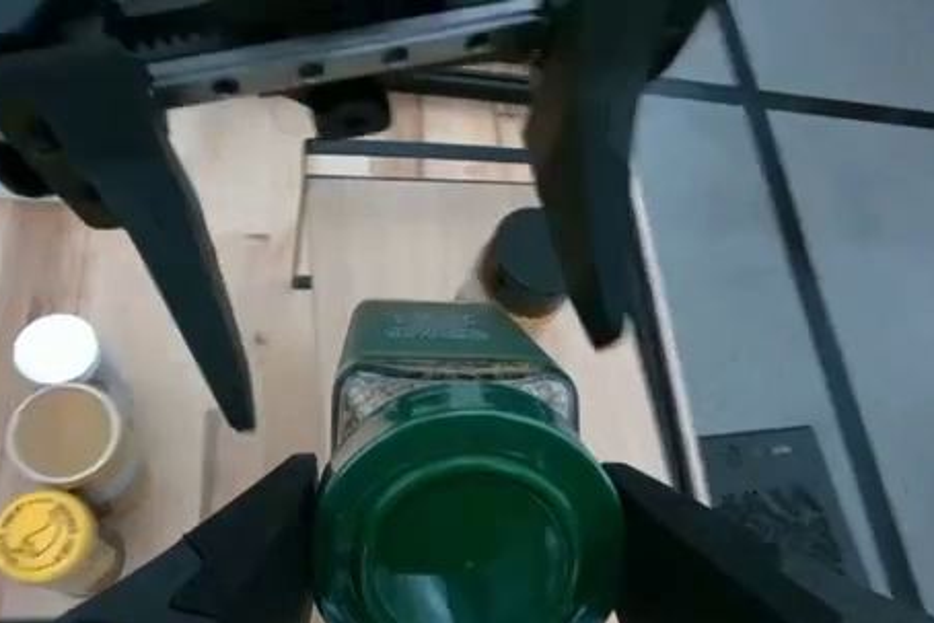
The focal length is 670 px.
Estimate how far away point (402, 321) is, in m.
0.14
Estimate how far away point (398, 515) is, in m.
0.09
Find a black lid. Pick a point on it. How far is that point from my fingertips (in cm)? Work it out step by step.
Where the fingertips would meet: pixel (465, 491), depth ~ 10.9 cm
Black lid: pixel (531, 255), depth ~ 28.9 cm
Ahead = object depth - fingertip depth = 28.9 - 10.9 = 18.0 cm
Right of the fingertips ~ 4.6 cm
Down from the fingertips ~ -7.2 cm
Total distance = sqrt(ahead**2 + right**2 + down**2) = sqrt(18.0**2 + 4.6**2 + (-7.2)**2) = 19.9 cm
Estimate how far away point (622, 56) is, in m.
0.14
